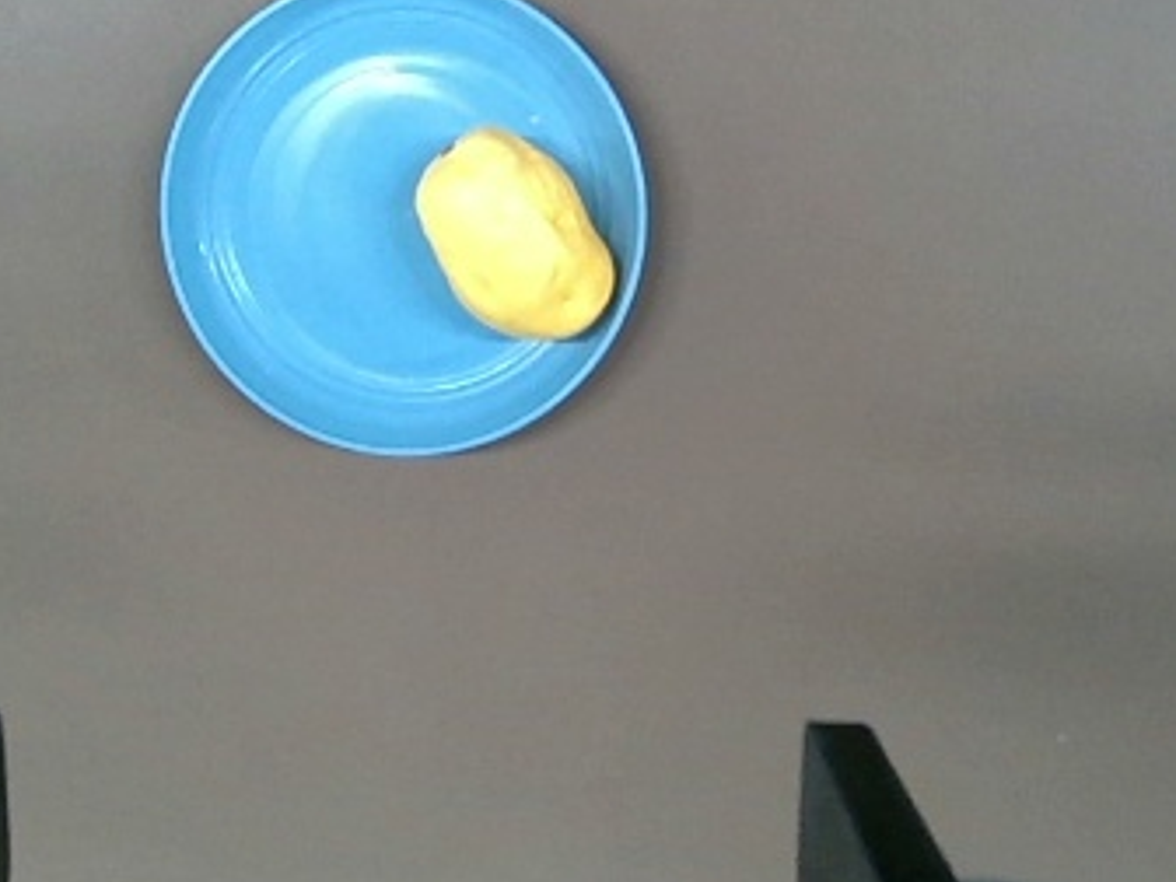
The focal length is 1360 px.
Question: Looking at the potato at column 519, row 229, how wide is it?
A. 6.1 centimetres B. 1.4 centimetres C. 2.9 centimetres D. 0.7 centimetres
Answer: A.

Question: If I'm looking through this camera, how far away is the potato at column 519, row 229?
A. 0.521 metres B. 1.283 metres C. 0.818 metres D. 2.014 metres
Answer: A.

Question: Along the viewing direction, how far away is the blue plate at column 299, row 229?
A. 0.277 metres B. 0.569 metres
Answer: B.

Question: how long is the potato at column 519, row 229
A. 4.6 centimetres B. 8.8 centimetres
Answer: B.

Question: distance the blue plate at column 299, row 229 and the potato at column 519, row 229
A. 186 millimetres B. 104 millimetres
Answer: B.

